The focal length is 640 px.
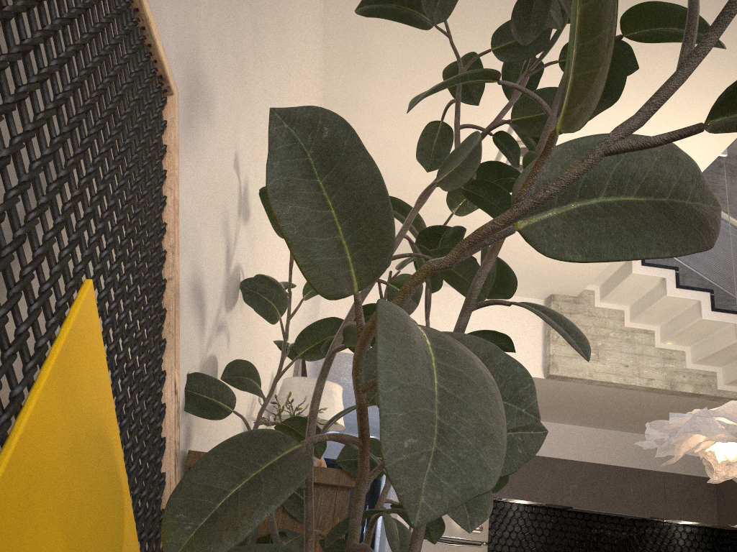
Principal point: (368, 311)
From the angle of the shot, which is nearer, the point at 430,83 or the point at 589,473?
the point at 430,83

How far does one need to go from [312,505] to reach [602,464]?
7101 millimetres

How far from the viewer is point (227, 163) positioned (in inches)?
63.9

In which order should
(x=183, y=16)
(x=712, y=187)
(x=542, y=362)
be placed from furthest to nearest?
(x=712, y=187), (x=542, y=362), (x=183, y=16)

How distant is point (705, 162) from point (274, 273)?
9.78ft

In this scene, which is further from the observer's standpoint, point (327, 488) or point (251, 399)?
point (251, 399)

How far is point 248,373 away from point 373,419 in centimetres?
742

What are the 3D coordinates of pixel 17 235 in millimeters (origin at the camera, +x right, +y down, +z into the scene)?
(-227, -49, 412)

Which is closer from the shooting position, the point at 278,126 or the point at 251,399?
the point at 278,126

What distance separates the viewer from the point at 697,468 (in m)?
7.84

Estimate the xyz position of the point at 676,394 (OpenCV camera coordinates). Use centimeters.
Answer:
(296, 81, 613)

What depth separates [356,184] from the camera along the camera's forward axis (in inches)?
21.8

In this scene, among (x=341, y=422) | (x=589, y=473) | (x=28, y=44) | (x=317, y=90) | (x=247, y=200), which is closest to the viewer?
(x=28, y=44)

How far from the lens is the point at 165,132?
2.94 ft

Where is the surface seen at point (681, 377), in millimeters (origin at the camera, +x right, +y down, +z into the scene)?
(2966, 633, 6044)

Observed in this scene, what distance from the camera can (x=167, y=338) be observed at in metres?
0.79

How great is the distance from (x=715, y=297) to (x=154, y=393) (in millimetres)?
6752

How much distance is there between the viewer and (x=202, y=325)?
1590 millimetres

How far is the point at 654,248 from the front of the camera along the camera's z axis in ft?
1.68

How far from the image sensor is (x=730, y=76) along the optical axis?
337 cm

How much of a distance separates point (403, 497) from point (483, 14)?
10.7 feet

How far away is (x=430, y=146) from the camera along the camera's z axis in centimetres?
152

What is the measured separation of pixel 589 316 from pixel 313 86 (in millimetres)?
3991
